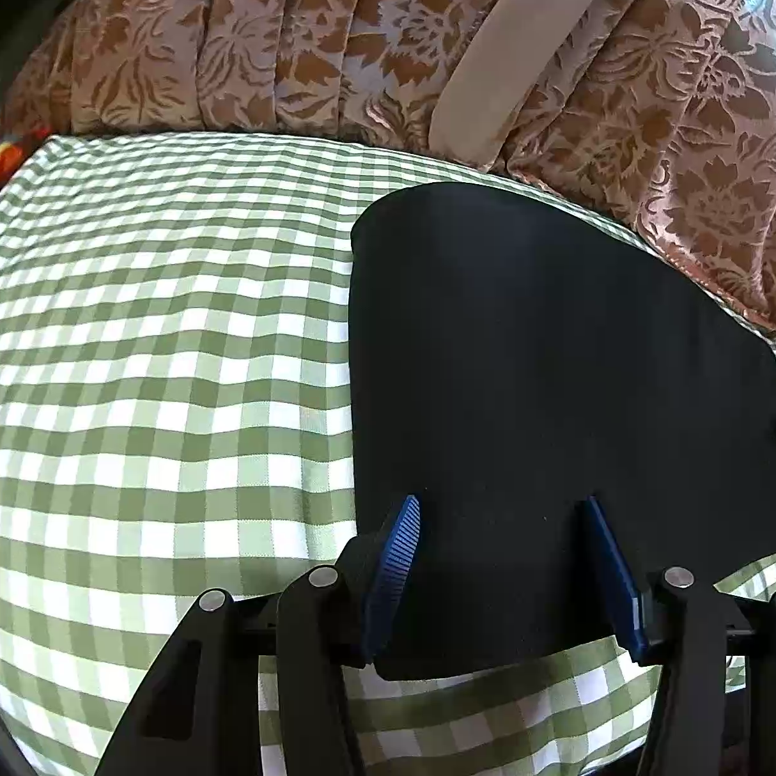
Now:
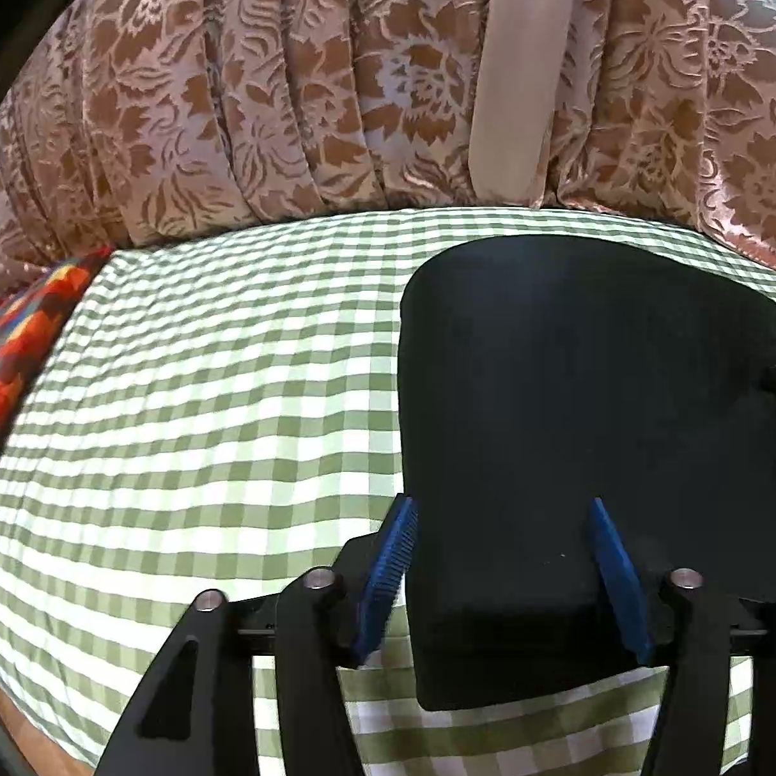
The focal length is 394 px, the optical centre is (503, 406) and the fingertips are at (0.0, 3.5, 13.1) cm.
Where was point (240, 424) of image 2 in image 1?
[156, 334]
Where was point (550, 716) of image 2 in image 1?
[499, 681]
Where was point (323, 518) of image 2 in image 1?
[247, 452]
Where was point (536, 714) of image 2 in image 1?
[486, 678]
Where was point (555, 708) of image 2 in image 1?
[503, 672]
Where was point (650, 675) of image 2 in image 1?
[595, 644]
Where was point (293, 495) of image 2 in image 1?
[212, 422]
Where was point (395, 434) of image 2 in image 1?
[333, 367]
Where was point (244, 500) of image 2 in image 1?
[155, 424]
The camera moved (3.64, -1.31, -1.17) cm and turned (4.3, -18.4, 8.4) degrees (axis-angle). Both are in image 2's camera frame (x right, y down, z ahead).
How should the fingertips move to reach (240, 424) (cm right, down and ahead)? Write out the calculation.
Match in image 1: (156, 334)
Lens distortion: too large to triangulate
Depth ≈ 21.2 cm
Right of the camera ≈ -17.0 cm
Down from the camera ≈ 1.2 cm
Offset = (right, down, depth) - fingertips = (-17.0, 1.2, 21.2) - (0.0, 3.5, 13.1) = (-17.0, -2.3, 8.1) cm
Is that point where the fingertips would close? no
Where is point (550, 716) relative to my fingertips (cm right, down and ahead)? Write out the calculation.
Match in image 1: (499, 681)
Lens distortion: noticeable, but triangulation still works here
Without the rotation = (499, 681) rotated by (-4.3, 18.4, -8.4) degrees = (683, 737)
Shift in x = 683 - 550 = 133 px
Pixels from centre = 683 - 503 = 180 px
Depth = (focal length * move right - pixels from centre * move ahead) / shift = (394 * 3.64 - 180 * (-1.17)) / 133 = (1434.16 - (-210.6)) / 133 = 1644.76 / 133 = 12.4 cm
Right of the camera ≈ 1.9 cm
Down from the camera ≈ 12.8 cm
Offset = (right, down, depth) - fingertips = (1.9, 12.8, 12.4) - (0.0, 3.5, 13.1) = (1.9, 9.3, -0.7) cm
Is that point where the fingertips would close? no
